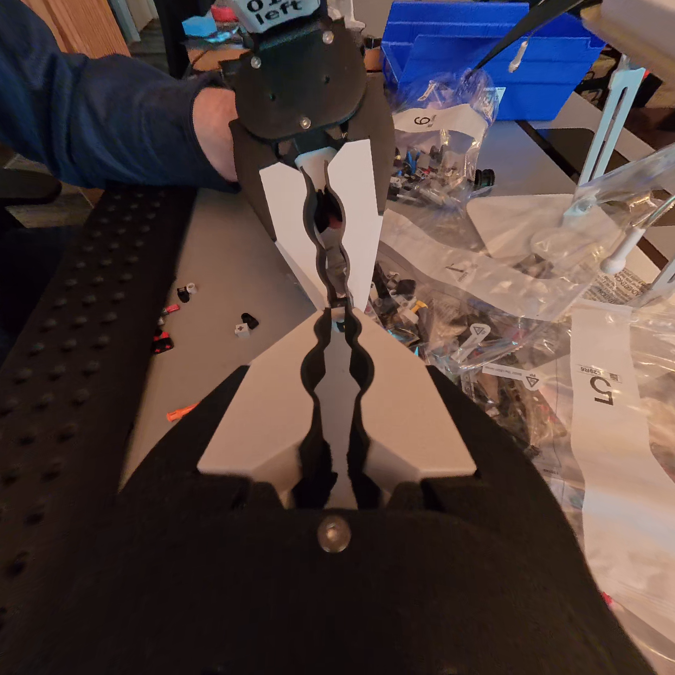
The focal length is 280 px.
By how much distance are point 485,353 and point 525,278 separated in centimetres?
7.2

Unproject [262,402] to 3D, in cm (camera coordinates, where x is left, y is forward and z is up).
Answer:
(2.1, 8.0, -1.8)

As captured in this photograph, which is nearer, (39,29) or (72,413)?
(72,413)

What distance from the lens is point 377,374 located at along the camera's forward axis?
91 mm

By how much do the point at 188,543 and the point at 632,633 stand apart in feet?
0.77

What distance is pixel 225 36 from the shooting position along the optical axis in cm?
56.9

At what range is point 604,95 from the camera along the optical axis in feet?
5.73

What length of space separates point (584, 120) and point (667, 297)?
0.45 m

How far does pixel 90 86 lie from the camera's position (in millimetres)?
259

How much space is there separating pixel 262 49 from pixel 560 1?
32.1 centimetres

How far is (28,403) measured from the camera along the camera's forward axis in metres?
0.19

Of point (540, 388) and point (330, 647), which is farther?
point (540, 388)

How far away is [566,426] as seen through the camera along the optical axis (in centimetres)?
18.3

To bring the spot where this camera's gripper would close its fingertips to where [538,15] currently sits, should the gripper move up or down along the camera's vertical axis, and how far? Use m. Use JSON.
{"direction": "up", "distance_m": 0.322}

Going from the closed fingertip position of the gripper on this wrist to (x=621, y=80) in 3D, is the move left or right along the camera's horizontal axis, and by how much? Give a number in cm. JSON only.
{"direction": "right", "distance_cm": 23.3}

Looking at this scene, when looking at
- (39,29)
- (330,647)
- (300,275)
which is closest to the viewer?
(330,647)

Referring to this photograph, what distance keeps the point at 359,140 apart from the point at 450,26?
2.035 ft

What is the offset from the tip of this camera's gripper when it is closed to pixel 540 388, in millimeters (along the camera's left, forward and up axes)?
(-139, 43, -50)

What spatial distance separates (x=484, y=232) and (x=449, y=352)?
190 millimetres

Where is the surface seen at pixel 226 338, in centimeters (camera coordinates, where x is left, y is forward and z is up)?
(9.7, 24.6, -0.1)

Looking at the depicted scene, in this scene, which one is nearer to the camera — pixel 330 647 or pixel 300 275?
pixel 330 647

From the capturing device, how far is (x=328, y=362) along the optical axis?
0.24 meters

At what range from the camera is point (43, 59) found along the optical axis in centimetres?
24.7

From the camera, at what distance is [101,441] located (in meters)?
0.18

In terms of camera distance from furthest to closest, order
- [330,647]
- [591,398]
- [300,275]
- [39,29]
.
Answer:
1. [39,29]
2. [591,398]
3. [300,275]
4. [330,647]

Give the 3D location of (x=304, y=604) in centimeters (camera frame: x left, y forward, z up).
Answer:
(0.5, 4.2, -3.9)

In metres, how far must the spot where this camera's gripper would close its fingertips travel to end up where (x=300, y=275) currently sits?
0.03
